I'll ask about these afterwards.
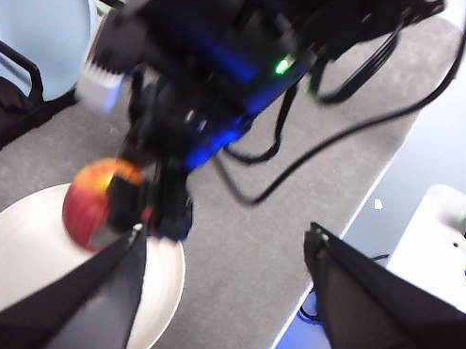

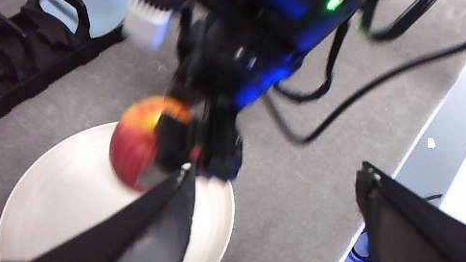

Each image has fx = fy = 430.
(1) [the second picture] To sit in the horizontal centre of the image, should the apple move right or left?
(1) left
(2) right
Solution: 2
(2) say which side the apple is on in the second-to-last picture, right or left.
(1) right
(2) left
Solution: 2
